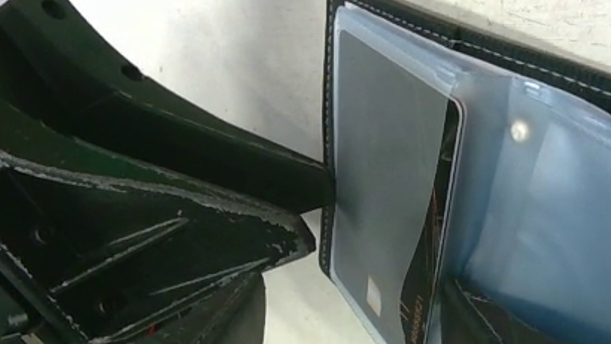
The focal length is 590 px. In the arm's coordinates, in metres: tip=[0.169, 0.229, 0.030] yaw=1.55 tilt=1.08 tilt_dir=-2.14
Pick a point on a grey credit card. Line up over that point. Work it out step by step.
Grey credit card: at (398, 125)
Going straight down, the gripper lands at: (407, 269)
Error right in the picture ≈ -0.005 m
Error up in the picture ≈ 0.039 m
Picture right, in the arm's axes = (cos(yaw), sin(yaw)) = (cos(1.55), sin(1.55)) = (0.021, 1.000)
Picture up, in the arm's axes = (-sin(yaw), cos(yaw)) = (-1.000, 0.021)
Move = error right * picture right + error up * picture up = -0.005 * (0.021, 1.000) + 0.039 * (-1.000, 0.021) = (-0.039, -0.004) m
Goal = tip + move = (0.169, 0.229) + (-0.039, -0.004) = (0.130, 0.225) m
Distance to move = sqrt((-0.039)^2 + (-0.004)^2) = 0.039 m
Already lined up (within 0.02 m)? 0.039 >= 0.02, so no
